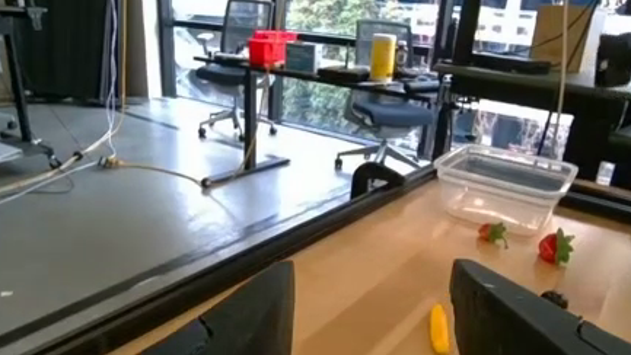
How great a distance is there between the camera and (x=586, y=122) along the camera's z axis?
3.106ft

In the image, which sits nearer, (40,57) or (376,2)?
(376,2)

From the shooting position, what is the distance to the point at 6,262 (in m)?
2.01

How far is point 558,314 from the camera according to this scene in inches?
2.92

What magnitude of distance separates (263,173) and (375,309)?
2899mm

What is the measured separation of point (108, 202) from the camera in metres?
2.67

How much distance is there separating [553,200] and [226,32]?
3.55m

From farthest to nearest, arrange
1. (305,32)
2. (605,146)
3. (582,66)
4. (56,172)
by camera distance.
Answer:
(305,32), (56,172), (582,66), (605,146)

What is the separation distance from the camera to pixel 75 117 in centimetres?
429.9

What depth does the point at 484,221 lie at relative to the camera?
2.026 feet

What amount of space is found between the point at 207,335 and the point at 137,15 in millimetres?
5126

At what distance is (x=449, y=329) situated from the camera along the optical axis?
0.40 meters

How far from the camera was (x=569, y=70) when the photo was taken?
3.703 feet

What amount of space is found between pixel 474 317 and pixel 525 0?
10.316 feet

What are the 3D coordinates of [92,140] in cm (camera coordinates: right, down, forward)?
(-172.3, -28.3, 372.0)

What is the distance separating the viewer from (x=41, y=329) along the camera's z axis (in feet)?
5.35

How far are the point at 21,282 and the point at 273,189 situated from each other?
1.49 m

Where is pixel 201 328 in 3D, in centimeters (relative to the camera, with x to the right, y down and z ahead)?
(-1.7, 2.3, 7.1)

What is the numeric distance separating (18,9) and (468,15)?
263.5 cm

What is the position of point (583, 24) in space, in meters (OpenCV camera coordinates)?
(0.637, -0.364, 1.109)

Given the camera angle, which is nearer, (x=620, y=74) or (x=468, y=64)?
(x=620, y=74)

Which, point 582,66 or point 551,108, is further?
point 582,66

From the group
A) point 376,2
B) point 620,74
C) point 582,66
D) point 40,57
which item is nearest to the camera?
point 620,74
